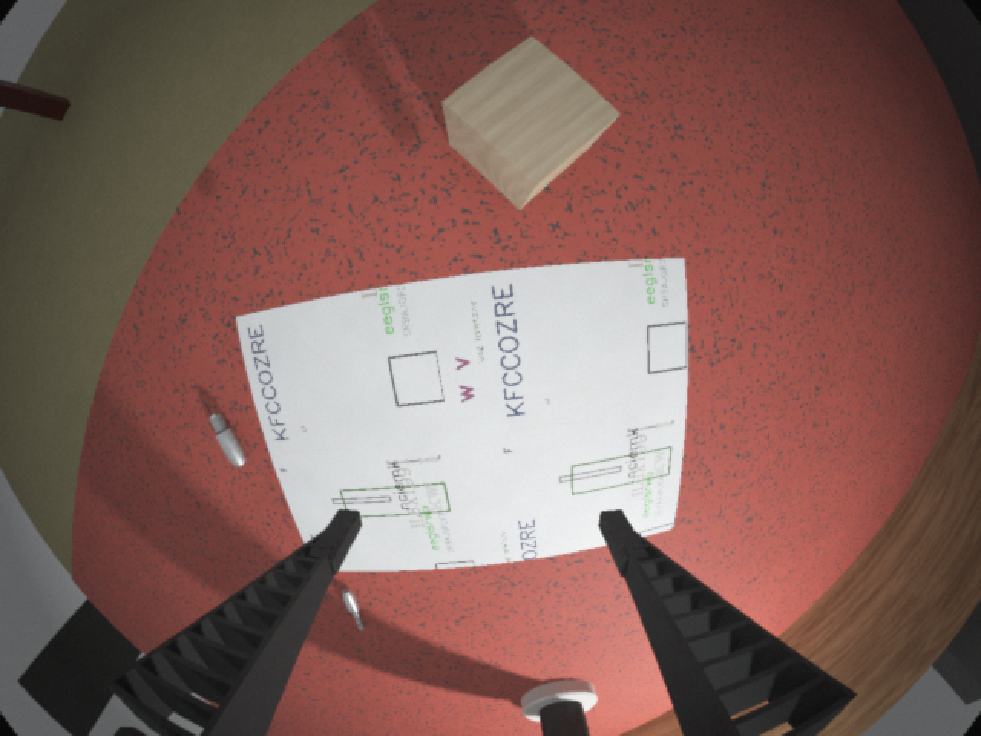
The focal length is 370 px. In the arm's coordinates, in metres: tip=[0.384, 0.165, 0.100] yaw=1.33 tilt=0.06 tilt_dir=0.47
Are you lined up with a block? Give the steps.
Block: at (524, 120)
Going straight down, the gripper lands at: (476, 436)
Offset right in the picture ≈ 0.022 m
Offset up in the picture ≈ 0.169 m
Picture right, in the arm's axes = (cos(yaw), sin(yaw)) = (cos(1.33), sin(1.33)) = (0.238, 0.971)
Picture up, in the arm's axes = (-sin(yaw), cos(yaw)) = (-0.971, 0.238)
Move = offset right × picture right + offset up × picture up = 0.022 × (0.238, 0.971) + 0.169 × (-0.971, 0.238) = (-0.159, 0.062) m
Target = tip + move = (0.384, 0.165) + (-0.159, 0.062) = (0.225, 0.227) m
Distance to move = √((-0.159)² + 0.062²) = 0.171 m
Lined up (within 0.02 m)? 0.171 ≥ 0.02, so no
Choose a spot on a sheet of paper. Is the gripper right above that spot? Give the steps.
Sheet of paper: at (479, 410)
Going straight down, the gripper lands at: (476, 436)
Offset right in the picture ≈ 0.002 m
Offset up in the picture ≈ 0.018 m
Picture right, in the arm's axes = (cos(yaw), sin(yaw)) = (cos(1.33), sin(1.33)) = (0.238, 0.971)
Picture up, in the arm's axes = (-sin(yaw), cos(yaw)) = (-0.971, 0.238)
Move = offset right × picture right + offset up × picture up = 0.002 × (0.238, 0.971) + 0.018 × (-0.971, 0.238) = (-0.017, 0.006) m
Target = tip + move = (0.384, 0.165) + (-0.017, 0.006) = (0.367, 0.171) m
Distance to move = √((-0.017)² + 0.006²) = 0.018 m
Lined up (within 0.02 m)? 0.018 < 0.02, so yes
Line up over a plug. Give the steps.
Plug: at (227, 440)
Going straight down, the gripper lands at: (476, 436)
Offset right in the picture ≈ -0.177 m
Offset up in the picture ≈ -0.002 m
Picture right, in the arm's axes = (cos(yaw), sin(yaw)) = (cos(1.33), sin(1.33)) = (0.238, 0.971)
Picture up, in the arm's axes = (-sin(yaw), cos(yaw)) = (-0.971, 0.238)
Move = offset right × picture right + offset up × picture up = -0.177 × (0.238, 0.971) + (-0.002) × (-0.971, 0.238) = (-0.040, -0.172) m
Target = tip + move = (0.384, 0.165) + (-0.040, -0.172) = (0.344, -0.007) m
Distance to move = √((-0.040)² + (-0.172)²) = 0.177 m
Already lined up (within 0.02 m)? 0.177 ≥ 0.02, so no
